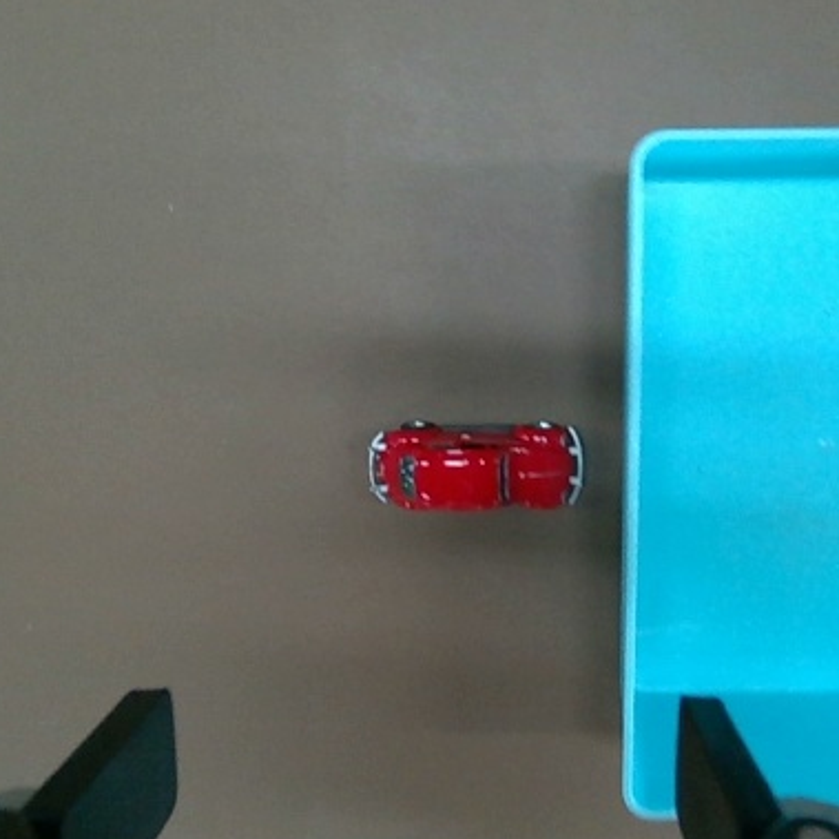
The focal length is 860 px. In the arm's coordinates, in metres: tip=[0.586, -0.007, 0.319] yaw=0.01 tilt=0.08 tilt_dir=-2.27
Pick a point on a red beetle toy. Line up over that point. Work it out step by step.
Red beetle toy: pixel (474, 470)
Where the gripper would land: (493, 415)
Error right in the image: about -0.008 m
Error up in the image: about -0.022 m
Image right, in the arm's axes = (cos(yaw), sin(yaw)) = (cos(0.01), sin(0.01)) = (1.000, 0.010)
Image up, in the arm's axes = (-sin(yaw), cos(yaw)) = (-0.010, 1.000)
Move = error right * image right + error up * image up = -0.008 * (1.000, 0.010) + (-0.022) * (-0.010, 1.000) = (-0.008, -0.022) m
Goal = tip + move = (0.586, -0.007) + (-0.008, -0.022) = (0.578, -0.029) m
Distance to move = sqrt((-0.008)^2 + (-0.022)^2) = 0.023 m
Lined up to begin with (within 0.02 m)? 0.023 >= 0.02, so no
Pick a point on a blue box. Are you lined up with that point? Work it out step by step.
Blue box: pixel (817, 448)
Where the gripper would land: (493, 415)
Error right in the image: about 0.179 m
Error up in the image: about -0.019 m
Image right, in the arm's axes = (cos(yaw), sin(yaw)) = (cos(0.01), sin(0.01)) = (1.000, 0.010)
Image up, in the arm's axes = (-sin(yaw), cos(yaw)) = (-0.010, 1.000)
Move = error right * image right + error up * image up = 0.179 * (1.000, 0.010) + (-0.019) * (-0.010, 1.000) = (0.179, -0.017) m
Goal = tip + move = (0.586, -0.007) + (0.179, -0.017) = (0.765, -0.024) m
Distance to move = sqrt(0.179^2 + (-0.017)^2) = 0.180 m
Lined up (within 0.02 m)? 0.180 >= 0.02, so no
